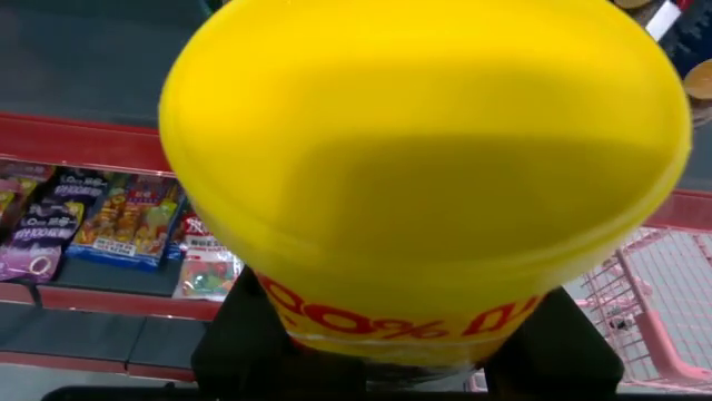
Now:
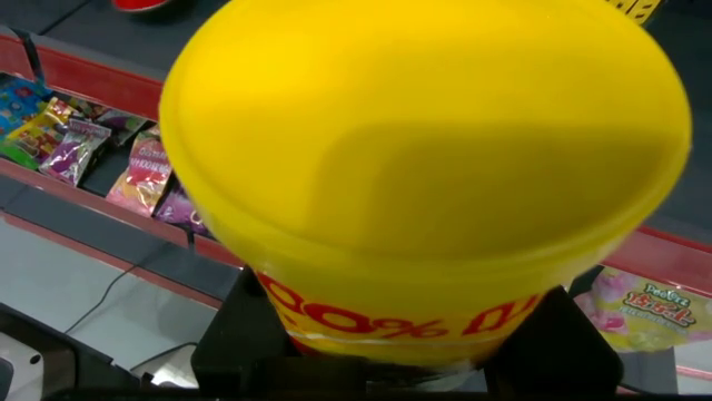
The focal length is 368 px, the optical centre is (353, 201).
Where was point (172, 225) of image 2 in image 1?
[10, 282]
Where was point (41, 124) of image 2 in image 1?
out of view
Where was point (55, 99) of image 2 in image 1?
out of view
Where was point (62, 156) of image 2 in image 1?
out of view
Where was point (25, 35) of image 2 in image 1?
out of view
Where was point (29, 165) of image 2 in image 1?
out of view
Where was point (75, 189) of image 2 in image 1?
out of view
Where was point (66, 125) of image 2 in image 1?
out of view
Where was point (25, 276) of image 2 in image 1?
out of view
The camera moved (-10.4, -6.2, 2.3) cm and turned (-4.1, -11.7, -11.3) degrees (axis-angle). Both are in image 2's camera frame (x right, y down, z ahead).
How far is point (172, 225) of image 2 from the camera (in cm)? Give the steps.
Same point in image 1: (10, 282)
Lens distortion: small
With the camera's turn undone = (10, 282) rotated by (4.1, 11.7, 11.3) degrees = (126, 194)
Shift in x = 126 − 172 = -46 px
Pixels from centre = 126 − 353 = -227 px
Depth = (focal length × move right − pixels from centre × move ahead) / shift = (368 × (-10.4) − (-227) × 2.3) / (-46) = (-3827.2 − (-522.1)) / (-46) = -3305.1 / (-46) = 71.8 cm
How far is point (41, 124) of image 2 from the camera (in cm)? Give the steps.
Same point in image 1: out of view, so can't triangulate
Depth ≈ 82.9 cm
